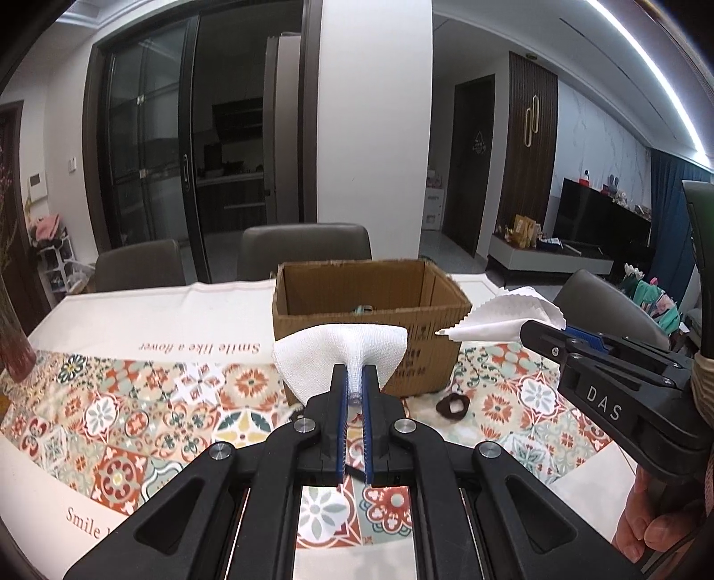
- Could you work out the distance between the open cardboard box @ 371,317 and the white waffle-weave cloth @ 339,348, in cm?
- about 16.4cm
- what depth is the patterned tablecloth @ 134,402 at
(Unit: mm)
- about 318mm
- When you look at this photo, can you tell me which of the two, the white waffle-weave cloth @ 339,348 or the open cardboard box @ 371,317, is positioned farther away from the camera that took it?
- the open cardboard box
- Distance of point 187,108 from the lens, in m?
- about 1.022m
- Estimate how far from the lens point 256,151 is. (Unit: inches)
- about 117.8in
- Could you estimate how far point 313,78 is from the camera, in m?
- about 1.007m
